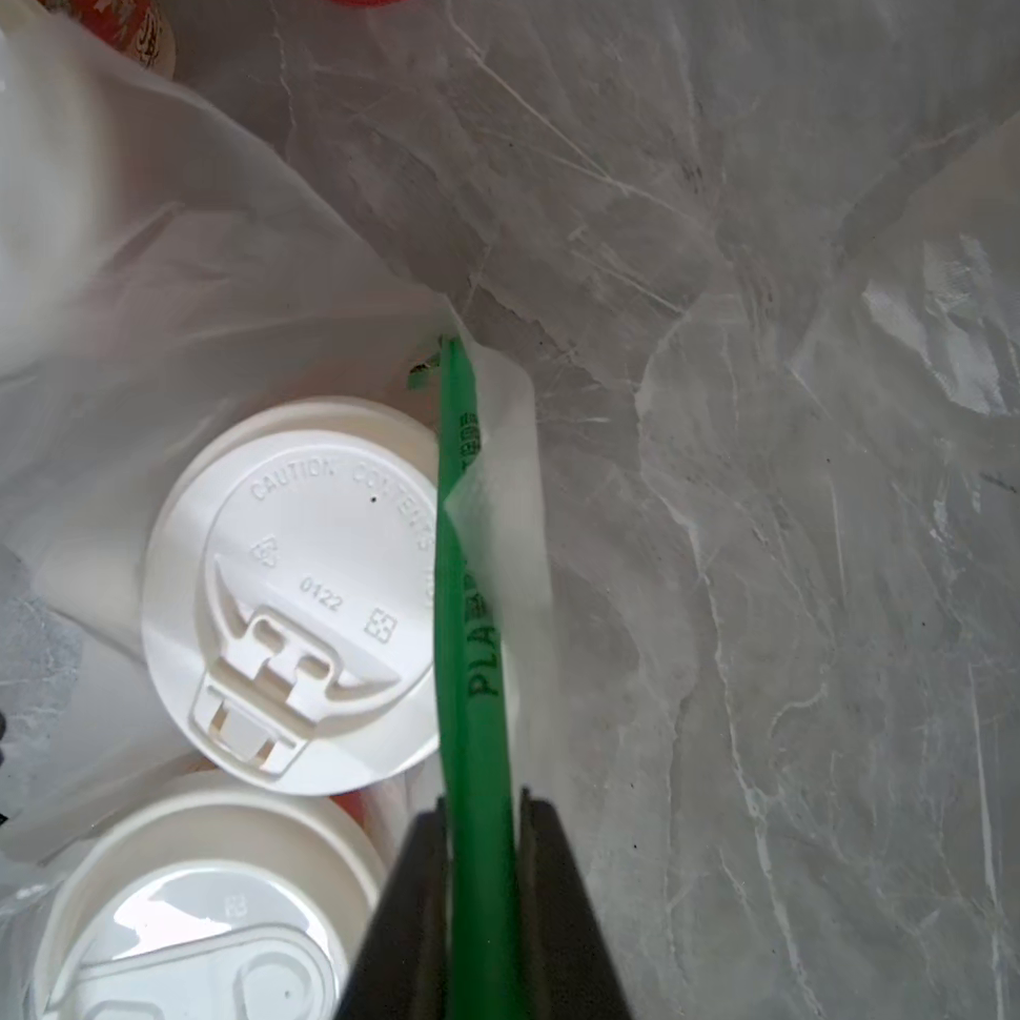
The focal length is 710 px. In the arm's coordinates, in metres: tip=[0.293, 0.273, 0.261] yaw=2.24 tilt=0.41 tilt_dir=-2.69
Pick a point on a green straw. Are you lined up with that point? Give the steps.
Green straw: pixel (484, 983)
Going straight down, the gripper lands at: (466, 853)
Gap right in the image ~ 0.000 m
Gap up in the image ~ 0.003 m
Image right, in the arm's axes = (cos(yaw), sin(yaw)) = (cos(2.24), sin(2.24)) = (-0.620, 0.784)
Image up, in the arm's axes = (-sin(yaw), cos(yaw)) = (-0.784, -0.620)
Move = gap right * image right + gap up * image up = 0.000 * (-0.620, 0.784) + 0.003 * (-0.784, -0.620) = (-0.002, -0.002) m
New position = tip + move = (0.293, 0.273) + (-0.002, -0.002) = (0.291, 0.271) m
Distance to move = sqrt((-0.002)**2 + (-0.002)**2) = 0.003 m
Lined up (within 0.02 m)? 0.003 < 0.02, so yes
